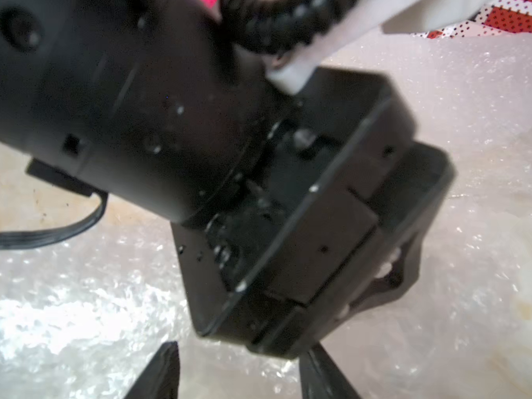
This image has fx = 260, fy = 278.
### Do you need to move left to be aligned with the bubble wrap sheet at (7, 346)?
yes

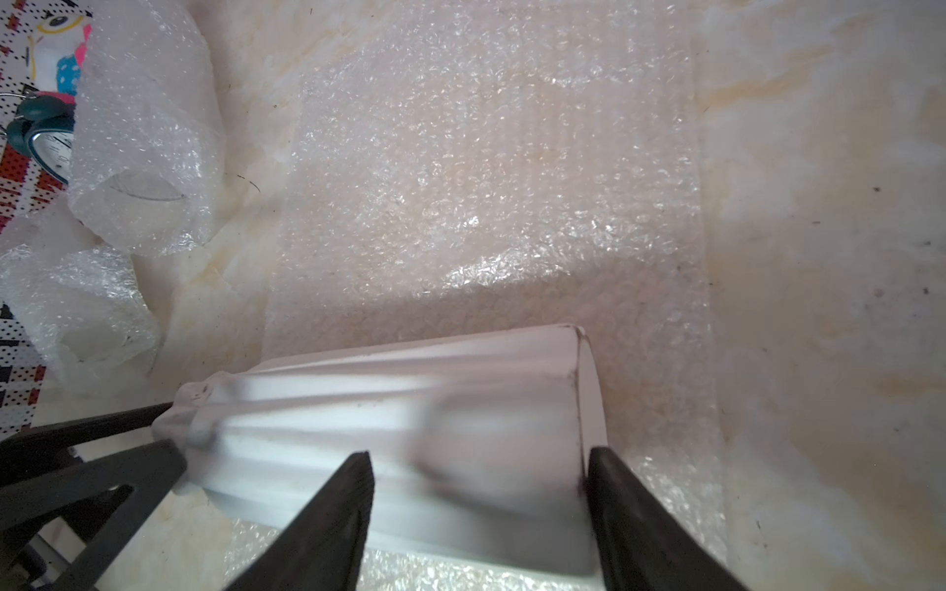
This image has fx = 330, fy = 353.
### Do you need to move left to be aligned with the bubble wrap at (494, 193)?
no

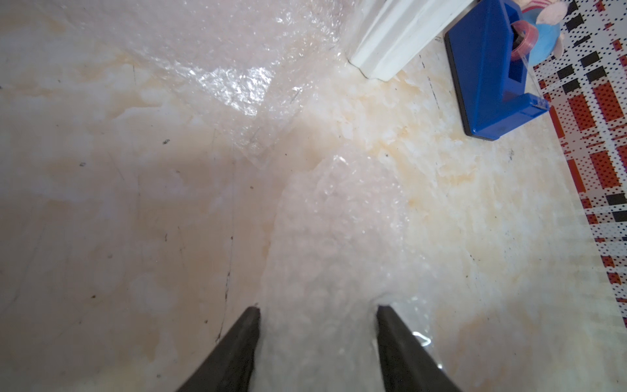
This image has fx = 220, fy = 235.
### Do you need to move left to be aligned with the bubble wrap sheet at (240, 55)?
yes

